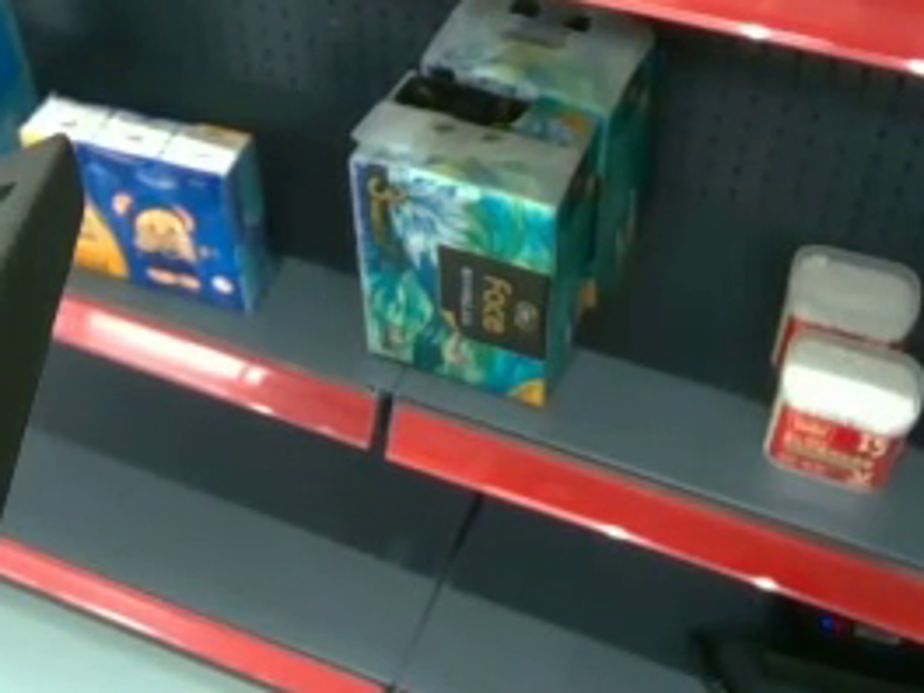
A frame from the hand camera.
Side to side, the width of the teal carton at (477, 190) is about 14.4 centimeters.
